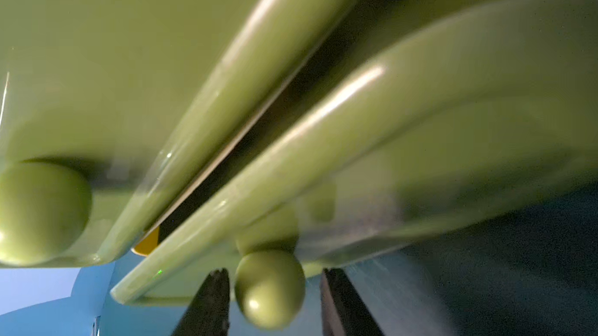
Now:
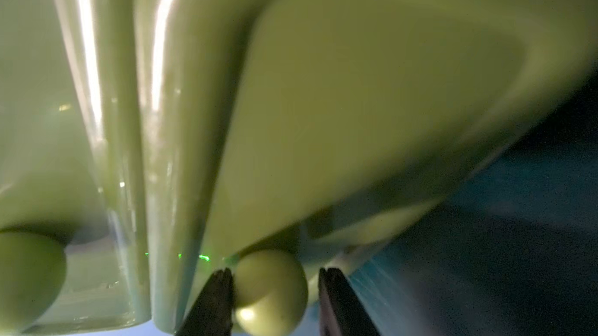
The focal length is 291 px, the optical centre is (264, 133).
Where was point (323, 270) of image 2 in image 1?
on the gripper
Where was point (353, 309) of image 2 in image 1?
on the gripper
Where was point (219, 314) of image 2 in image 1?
on the gripper
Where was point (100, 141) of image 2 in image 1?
[208, 101]
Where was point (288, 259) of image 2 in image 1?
on the gripper
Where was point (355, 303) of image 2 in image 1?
on the gripper
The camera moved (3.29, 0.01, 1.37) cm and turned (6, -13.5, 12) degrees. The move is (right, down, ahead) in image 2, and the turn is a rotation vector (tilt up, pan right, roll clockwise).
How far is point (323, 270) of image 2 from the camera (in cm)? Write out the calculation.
Same point in image 1: it moves with the camera, so can't triangulate
Depth: about 9.4 cm
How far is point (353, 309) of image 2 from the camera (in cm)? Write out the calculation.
Same point in image 1: it moves with the camera, so can't triangulate
Depth: about 7.6 cm
